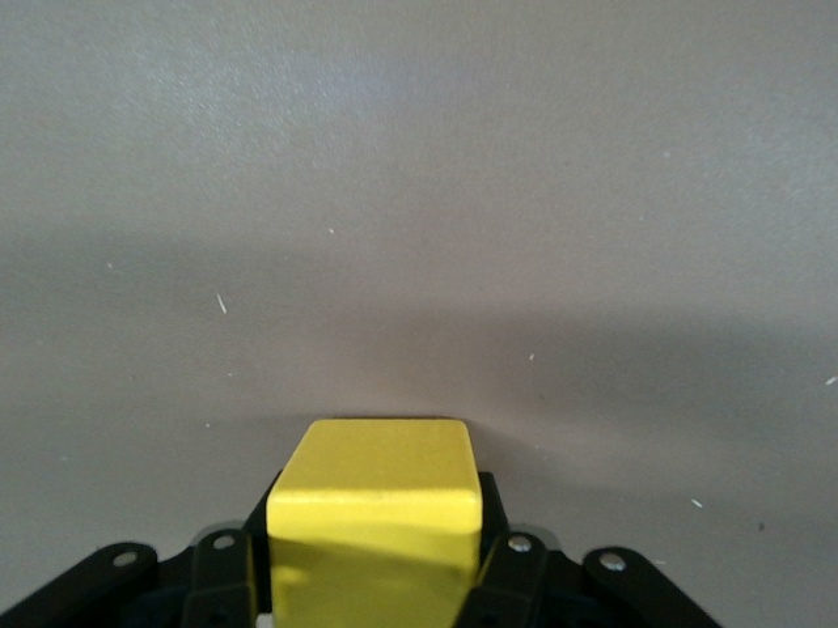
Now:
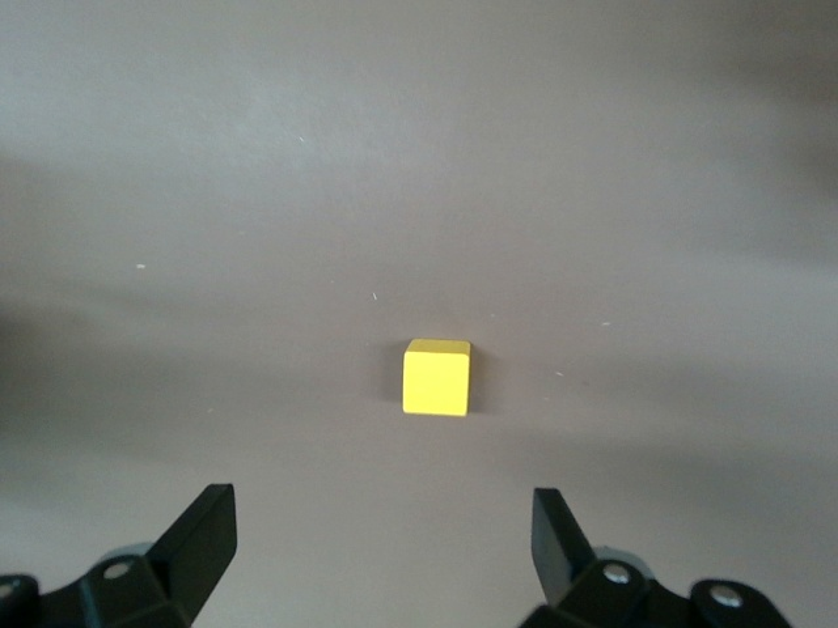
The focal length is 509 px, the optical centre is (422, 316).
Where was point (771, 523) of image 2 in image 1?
out of view
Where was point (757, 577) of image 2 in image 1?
out of view
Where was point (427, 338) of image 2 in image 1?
[360, 418]
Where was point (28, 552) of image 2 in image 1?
out of view
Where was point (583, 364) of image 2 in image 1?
[756, 488]
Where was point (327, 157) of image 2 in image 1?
out of view
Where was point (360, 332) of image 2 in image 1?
[191, 402]
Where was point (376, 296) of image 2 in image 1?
[227, 311]
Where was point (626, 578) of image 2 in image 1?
on the gripper
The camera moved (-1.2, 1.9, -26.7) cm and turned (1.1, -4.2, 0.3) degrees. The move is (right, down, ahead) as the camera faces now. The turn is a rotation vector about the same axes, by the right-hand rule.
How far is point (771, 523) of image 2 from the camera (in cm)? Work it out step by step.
Match in image 1: out of view, so can't triangulate
Depth by eye ≈ 42.1 cm
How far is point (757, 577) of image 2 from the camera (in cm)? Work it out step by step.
Match in image 1: out of view, so can't triangulate
Depth by eye ≈ 43.1 cm
